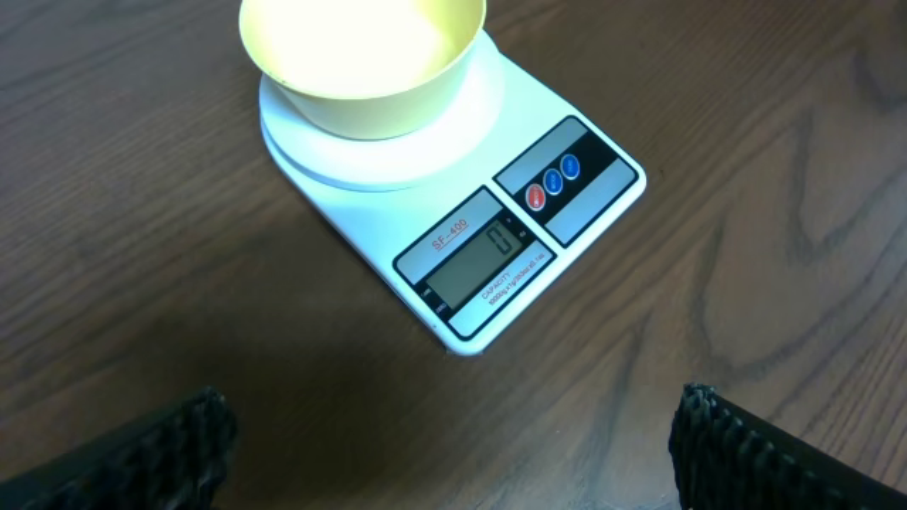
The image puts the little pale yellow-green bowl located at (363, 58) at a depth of 25.1 centimeters.
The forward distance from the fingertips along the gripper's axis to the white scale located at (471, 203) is 16.2 centimeters.
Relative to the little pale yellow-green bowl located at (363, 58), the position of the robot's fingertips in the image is lower.
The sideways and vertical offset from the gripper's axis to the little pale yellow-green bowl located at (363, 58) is 5.1 centimeters to the left and 5.8 centimeters up.
